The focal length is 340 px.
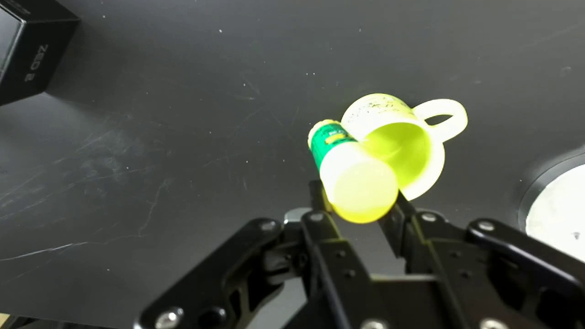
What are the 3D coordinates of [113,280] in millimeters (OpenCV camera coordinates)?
(-275, 174, 512)

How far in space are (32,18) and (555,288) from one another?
1.307ft

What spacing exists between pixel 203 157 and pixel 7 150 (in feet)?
0.811

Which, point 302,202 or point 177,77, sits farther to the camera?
point 302,202

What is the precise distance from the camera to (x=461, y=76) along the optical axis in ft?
1.193

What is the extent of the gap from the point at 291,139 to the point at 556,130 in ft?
1.005

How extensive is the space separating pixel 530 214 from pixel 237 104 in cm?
38.1

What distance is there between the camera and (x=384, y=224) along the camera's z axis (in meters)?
0.164

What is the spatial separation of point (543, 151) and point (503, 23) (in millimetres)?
164

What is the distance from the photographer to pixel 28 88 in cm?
35.3

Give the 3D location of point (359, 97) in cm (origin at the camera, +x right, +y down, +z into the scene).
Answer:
(7.4, -7.8, 37.8)

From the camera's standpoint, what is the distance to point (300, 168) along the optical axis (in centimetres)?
41.9

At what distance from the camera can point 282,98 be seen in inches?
15.00

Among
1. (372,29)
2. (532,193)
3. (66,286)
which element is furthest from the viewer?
(66,286)

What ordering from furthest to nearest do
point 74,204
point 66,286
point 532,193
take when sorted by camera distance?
point 66,286
point 74,204
point 532,193

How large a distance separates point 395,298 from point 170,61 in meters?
0.355

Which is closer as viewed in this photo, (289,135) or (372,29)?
(372,29)

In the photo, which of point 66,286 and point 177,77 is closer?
point 177,77

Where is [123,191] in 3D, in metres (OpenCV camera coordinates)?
(-0.225, 0.033, 0.442)

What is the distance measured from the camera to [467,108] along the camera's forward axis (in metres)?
0.380

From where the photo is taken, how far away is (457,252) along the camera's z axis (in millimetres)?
98

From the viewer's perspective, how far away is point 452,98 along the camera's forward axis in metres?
0.375

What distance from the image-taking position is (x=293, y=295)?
0.515m
